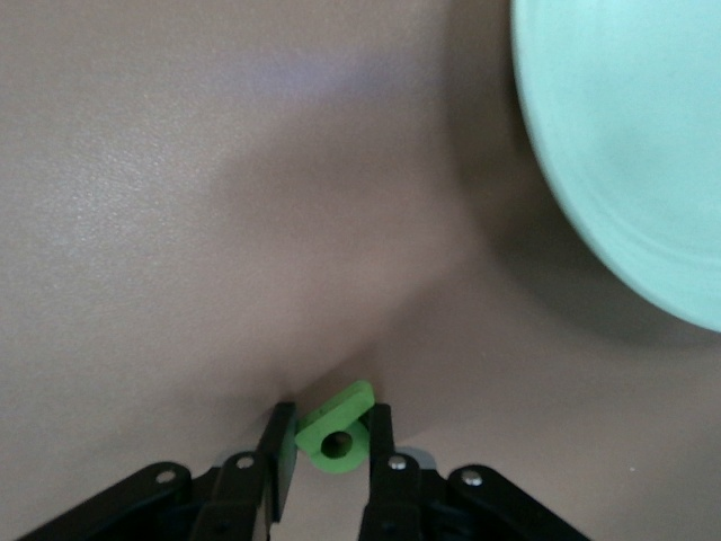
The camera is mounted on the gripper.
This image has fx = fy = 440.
[request] How far is it from the spot at pixel (599, 71) over to the spot at pixel (515, 234), in centimetres? Answer in a sentence.
[reply] The segment joining the spot at pixel (599, 71) and the spot at pixel (515, 234) has a length of 5.5 centimeters.
[request] How far would I have to move to get from the spot at pixel (24, 215) to the spot at pixel (496, 485) in a straight line, in centimetres? Answer in a sentence.
[reply] The spot at pixel (24, 215) and the spot at pixel (496, 485) sit about 15.8 centimeters from each other.
[request] Give me the range from the camera to the spot at pixel (24, 215). Use centimetres. Answer in a sentence.
[reply] Seen from the camera, the spot at pixel (24, 215) lies at a depth of 13.5 centimeters.
